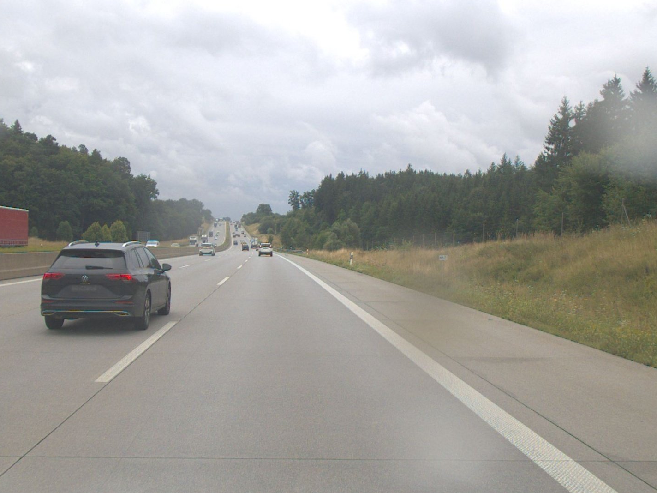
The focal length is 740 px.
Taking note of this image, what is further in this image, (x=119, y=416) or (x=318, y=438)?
(x=119, y=416)

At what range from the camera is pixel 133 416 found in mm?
6500

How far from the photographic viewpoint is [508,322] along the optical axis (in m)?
15.0

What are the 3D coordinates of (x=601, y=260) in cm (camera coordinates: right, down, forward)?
(942, 46, 2626)

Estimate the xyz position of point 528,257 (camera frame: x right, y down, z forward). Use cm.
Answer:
(856, 46, 3255)

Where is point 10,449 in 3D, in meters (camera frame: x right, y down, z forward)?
(-2.33, 1.42, 5.37)

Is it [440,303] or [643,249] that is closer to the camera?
[440,303]

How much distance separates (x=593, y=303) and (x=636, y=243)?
729 centimetres

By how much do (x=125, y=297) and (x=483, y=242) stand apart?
110 ft

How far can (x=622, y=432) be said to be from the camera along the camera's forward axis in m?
6.36

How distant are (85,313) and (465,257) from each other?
31.5 meters

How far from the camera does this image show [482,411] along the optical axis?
7.01m

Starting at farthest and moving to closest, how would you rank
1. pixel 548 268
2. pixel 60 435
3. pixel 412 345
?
pixel 548 268 → pixel 412 345 → pixel 60 435

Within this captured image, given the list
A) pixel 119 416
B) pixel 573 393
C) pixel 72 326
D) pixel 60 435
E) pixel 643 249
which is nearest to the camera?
pixel 60 435

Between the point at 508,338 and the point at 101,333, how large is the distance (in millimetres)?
6724

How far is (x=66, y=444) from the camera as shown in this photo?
5.54m

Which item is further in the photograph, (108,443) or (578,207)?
(578,207)

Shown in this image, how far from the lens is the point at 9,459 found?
5.16 meters

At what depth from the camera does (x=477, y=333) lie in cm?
1304

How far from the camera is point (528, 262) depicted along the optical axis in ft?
103

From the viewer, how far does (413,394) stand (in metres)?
7.78

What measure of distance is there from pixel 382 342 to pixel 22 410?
20.6 ft

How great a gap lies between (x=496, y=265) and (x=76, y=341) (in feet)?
80.6
